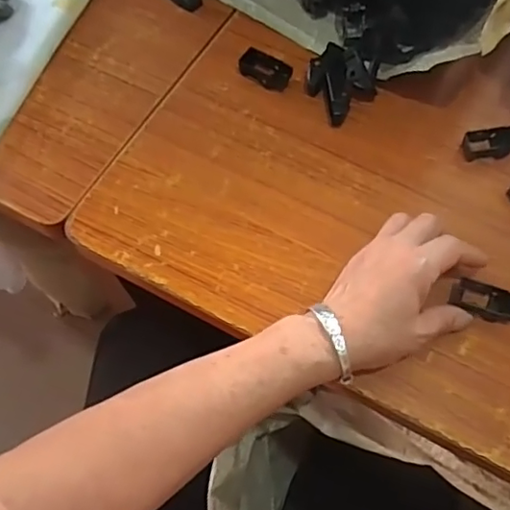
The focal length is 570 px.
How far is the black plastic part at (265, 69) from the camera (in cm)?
53.8
